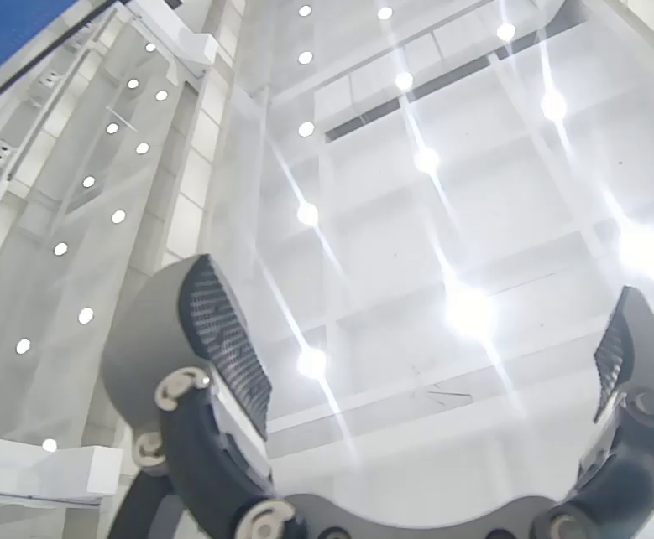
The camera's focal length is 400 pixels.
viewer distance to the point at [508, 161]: 4022 mm
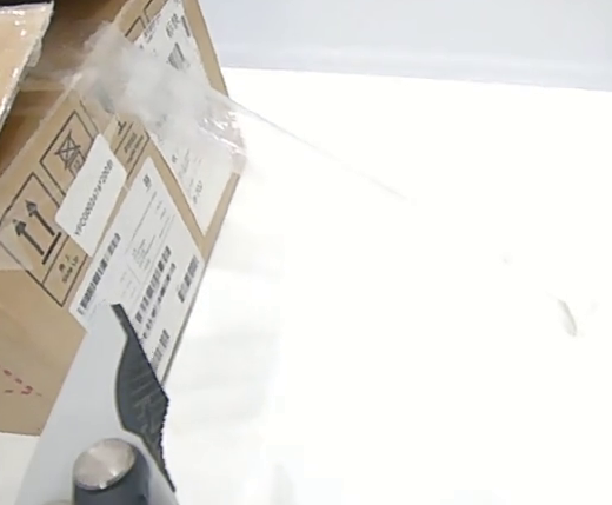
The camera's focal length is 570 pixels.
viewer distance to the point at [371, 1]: 1817 mm
